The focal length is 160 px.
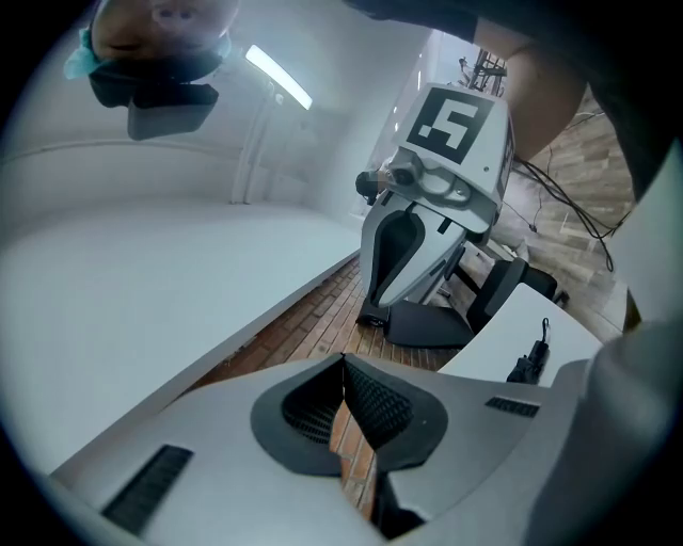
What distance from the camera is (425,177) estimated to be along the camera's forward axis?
115 millimetres

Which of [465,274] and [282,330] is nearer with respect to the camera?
[282,330]

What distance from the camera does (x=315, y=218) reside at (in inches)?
86.85

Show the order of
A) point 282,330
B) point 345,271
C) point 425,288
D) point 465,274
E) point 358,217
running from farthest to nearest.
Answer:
point 358,217, point 345,271, point 425,288, point 465,274, point 282,330

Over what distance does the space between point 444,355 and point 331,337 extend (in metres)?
0.724

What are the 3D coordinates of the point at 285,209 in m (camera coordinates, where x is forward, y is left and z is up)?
(1.982, 0.731, 0.869)

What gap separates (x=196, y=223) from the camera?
2.487 feet

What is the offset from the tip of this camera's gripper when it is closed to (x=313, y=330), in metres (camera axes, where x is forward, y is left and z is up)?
(0.587, 0.132, -0.195)

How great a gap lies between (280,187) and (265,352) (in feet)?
7.998

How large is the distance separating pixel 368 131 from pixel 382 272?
3262mm

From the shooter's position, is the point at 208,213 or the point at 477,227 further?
the point at 208,213

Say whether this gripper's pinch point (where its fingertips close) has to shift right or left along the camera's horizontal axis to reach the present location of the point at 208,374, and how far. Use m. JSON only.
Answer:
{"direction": "left", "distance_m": 0.405}

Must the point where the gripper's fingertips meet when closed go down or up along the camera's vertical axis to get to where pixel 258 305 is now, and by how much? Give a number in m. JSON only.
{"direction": "down", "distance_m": 0.051}

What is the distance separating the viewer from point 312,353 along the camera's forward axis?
1.937ft

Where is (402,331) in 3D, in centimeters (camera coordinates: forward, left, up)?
(65.4, -27.0, -24.5)

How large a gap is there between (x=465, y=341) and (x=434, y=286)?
1.720 feet

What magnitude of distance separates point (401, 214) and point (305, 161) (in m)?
3.021

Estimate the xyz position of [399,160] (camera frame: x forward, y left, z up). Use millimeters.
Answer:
(112, -48, 95)

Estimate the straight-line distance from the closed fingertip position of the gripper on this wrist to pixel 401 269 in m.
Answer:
0.083

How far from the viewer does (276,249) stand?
915 mm

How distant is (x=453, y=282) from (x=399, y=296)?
2.404 meters

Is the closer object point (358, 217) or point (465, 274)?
point (465, 274)

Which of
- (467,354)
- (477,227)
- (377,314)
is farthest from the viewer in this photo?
(377,314)

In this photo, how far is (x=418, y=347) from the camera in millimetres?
580

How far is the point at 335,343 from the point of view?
67.6 cm

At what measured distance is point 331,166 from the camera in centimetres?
257.0

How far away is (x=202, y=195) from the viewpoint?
3.917 feet
